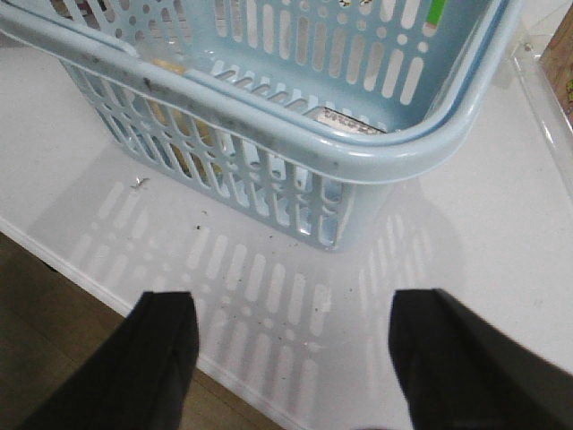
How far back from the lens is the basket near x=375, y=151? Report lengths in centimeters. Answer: 20 centimeters
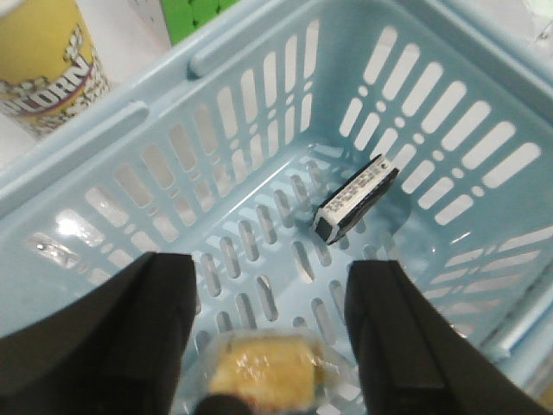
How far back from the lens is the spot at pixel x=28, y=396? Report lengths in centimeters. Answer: 6 centimeters
